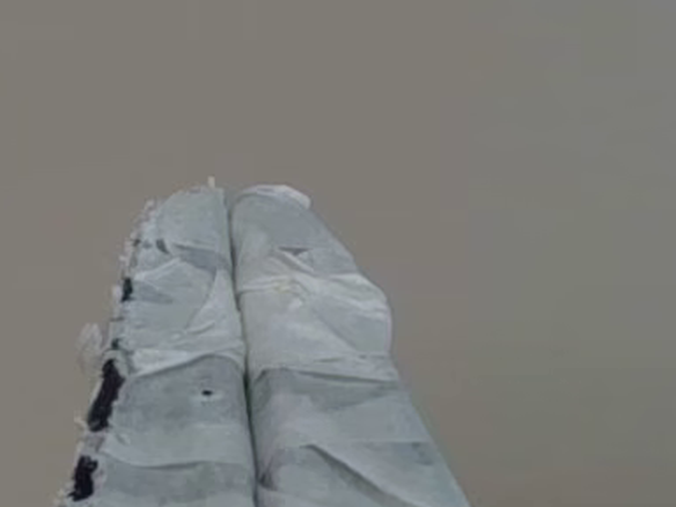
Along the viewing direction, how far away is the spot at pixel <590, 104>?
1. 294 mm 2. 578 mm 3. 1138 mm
1
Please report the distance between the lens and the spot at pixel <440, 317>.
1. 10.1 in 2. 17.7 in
1
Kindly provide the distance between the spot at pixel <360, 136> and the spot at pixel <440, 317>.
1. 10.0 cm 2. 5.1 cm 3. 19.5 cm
2
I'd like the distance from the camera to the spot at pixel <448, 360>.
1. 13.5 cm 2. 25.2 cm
2
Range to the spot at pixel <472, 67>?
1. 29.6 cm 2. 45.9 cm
1
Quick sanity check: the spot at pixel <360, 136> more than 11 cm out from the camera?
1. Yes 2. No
1
